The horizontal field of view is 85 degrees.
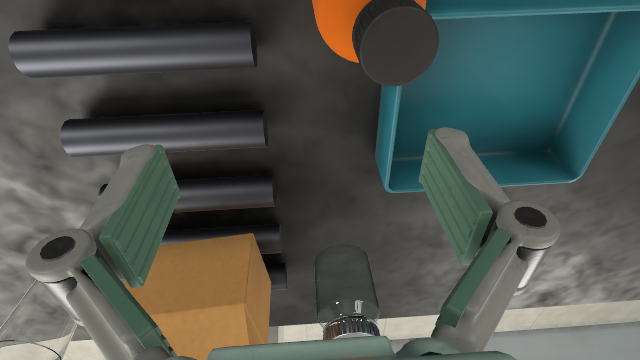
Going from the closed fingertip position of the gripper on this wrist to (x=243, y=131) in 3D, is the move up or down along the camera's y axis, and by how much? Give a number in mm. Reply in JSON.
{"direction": "up", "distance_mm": 32}

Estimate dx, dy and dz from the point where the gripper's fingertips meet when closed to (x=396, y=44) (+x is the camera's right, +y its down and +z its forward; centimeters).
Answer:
(3.6, -4.2, -0.8)

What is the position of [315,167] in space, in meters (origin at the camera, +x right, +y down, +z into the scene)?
(-0.005, -0.013, 0.352)

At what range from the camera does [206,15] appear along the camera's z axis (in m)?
0.257

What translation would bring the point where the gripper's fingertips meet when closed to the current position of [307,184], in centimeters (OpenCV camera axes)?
(-0.5, 1.2, 22.9)

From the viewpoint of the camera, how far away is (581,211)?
41.9 centimetres

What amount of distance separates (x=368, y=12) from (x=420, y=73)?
3.0cm

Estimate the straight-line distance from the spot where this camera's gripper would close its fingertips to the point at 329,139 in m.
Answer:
0.199

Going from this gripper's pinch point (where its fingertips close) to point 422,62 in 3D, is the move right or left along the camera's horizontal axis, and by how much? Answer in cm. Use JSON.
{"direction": "right", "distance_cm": 4.7}

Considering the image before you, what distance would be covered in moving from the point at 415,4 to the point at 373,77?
1.14 inches

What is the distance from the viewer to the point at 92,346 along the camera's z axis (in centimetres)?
214.3

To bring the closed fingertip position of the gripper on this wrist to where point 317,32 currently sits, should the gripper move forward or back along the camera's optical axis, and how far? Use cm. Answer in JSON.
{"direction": "forward", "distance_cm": 13.3}

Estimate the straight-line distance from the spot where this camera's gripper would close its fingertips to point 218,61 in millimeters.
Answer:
148

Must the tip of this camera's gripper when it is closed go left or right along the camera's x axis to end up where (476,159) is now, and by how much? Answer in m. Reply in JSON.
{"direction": "right", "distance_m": 0.059}

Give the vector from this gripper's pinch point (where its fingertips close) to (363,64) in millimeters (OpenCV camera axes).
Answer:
(24, -36, -4)

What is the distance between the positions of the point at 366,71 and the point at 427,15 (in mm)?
28

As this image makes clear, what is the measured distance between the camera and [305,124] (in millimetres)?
320

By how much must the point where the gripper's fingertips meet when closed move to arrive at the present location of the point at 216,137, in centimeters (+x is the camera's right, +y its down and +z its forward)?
(-7.6, -2.7, 14.8)

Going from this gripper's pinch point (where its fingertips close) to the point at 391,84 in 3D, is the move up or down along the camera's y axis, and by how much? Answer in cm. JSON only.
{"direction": "up", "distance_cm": 3.0}

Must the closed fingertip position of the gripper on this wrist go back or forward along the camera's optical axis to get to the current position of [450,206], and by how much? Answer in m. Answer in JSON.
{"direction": "back", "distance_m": 0.020}
